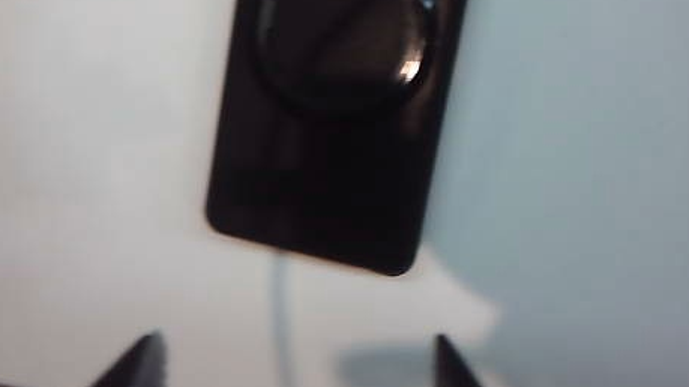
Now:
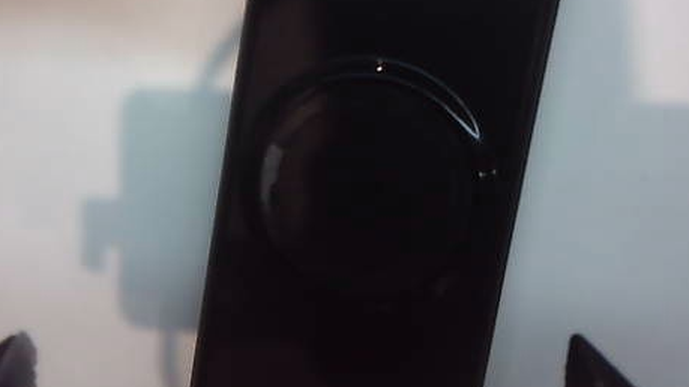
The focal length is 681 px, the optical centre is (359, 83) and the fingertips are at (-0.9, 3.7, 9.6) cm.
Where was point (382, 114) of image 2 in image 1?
out of view
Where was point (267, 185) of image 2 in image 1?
[264, 30]
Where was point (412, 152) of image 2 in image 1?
[373, 0]
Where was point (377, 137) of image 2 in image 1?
out of view
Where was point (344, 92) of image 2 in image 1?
out of view
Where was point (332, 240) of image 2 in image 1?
[312, 71]
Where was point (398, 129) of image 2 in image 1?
out of view
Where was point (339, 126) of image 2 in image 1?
out of view
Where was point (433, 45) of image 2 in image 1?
out of view
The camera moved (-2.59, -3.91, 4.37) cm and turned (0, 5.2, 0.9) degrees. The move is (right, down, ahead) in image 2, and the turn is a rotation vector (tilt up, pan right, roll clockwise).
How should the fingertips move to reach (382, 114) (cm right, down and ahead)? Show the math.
Match in image 1: out of view, so can't triangulate
Depth by eye ≈ 15.2 cm
Right of the camera = (x − centre x) × depth ÷ focal length = (382 − 359) × 15.2 ÷ 681 = 0.5 cm
Down from the camera = (y − centre y) × depth ÷ focal length = (114 − 83) × 15.2 ÷ 681 = 0.7 cm
Offset = (right, down, depth) − fingertips = (0.5, 0.7, 15.2) − (-0.9, 3.7, 9.6) = (1.4, -3.0, 5.6) cm
Between the fingers? no
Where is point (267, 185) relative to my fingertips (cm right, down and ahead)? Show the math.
Match in image 1: (264, 30)
Lens distortion: small
Without the rotation = (264, 30) rotated by (0, -5.2, -0.9) degrees = (199, 31)
Parallax in y = 31 − 185 = -154 px
Pixels from centre = 31 − 83 = -52 px
Depth = (focal length × move down − pixels from centre × move ahead) ÷ parallax = (681 × (-3.91) − (-52) × 4.37) ÷ (-154) = (-2662.71 − (-227.24)) ÷ (-154) = -2435.47 ÷ (-154) = 15.8 cm
Right of the camera = (x − centre x) × depth ÷ focal length = (267 − 359) × 15.8 ÷ 681 = -2.1 cm
Down from the camera = (y − centre y) × depth ÷ focal length = (185 − 83) × 15.8 ÷ 681 = 2.4 cm
Offset = (right, down, depth) − fingertips = (-2.1, 2.4, 15.8) − (-0.9, 3.7, 9.6) = (-1.2, -1.3, 6.2) cm
Between the fingers? no
